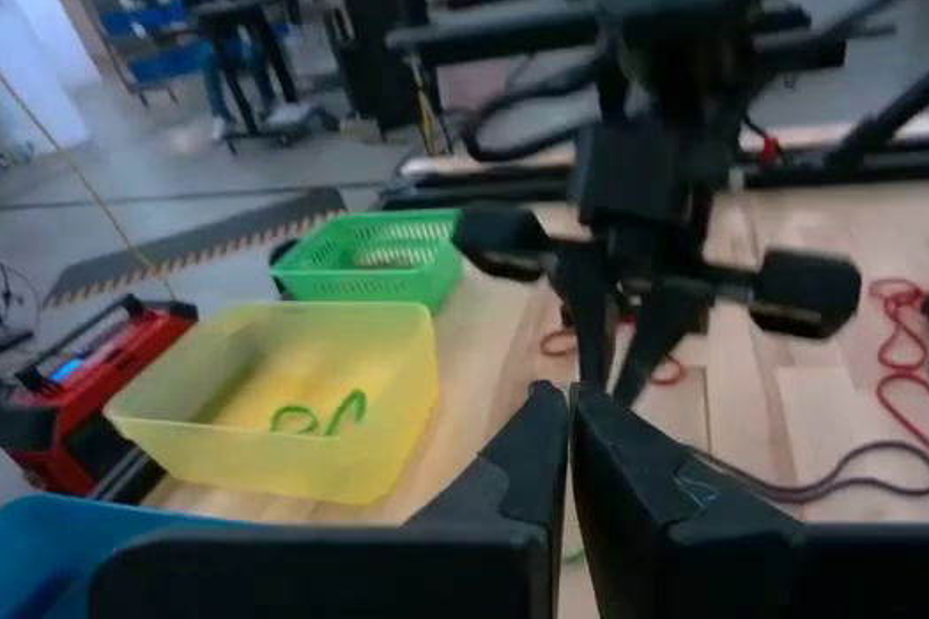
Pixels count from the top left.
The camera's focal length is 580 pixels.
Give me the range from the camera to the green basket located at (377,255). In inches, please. Roughly 22.9 inches.
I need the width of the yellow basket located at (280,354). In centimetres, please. About 20.3 centimetres, judging by the image.
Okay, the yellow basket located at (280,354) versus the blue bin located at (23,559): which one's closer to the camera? The closer one is the blue bin.
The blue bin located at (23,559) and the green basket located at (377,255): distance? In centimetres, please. I'd say 35.8 centimetres.
